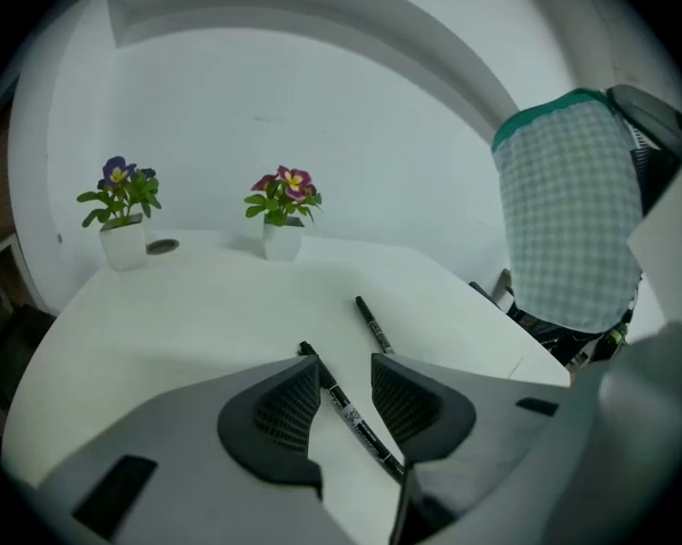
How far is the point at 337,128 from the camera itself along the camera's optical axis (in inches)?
16.10

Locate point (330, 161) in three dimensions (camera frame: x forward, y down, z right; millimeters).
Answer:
(456, -328, -33)

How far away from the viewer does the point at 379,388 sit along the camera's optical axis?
92mm

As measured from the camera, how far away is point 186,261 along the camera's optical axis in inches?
8.74

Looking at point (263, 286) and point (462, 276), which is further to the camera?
point (462, 276)

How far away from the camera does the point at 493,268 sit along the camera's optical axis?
1082mm

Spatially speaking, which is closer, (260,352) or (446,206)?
(260,352)

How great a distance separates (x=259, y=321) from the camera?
0.568 ft

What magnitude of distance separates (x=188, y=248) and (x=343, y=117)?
1.685ft

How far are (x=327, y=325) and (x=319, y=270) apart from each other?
126mm

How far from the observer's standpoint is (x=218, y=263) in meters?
0.241

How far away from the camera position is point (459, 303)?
0.315 m

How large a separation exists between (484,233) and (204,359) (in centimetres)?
124.5

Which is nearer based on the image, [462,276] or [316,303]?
[316,303]

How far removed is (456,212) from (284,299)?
83.2 centimetres

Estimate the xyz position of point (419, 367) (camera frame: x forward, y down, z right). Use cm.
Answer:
(7.4, 4.7, 3.9)

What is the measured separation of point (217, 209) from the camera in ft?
1.403

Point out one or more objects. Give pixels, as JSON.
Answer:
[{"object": "checked pencil pouch", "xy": [568, 208]}]
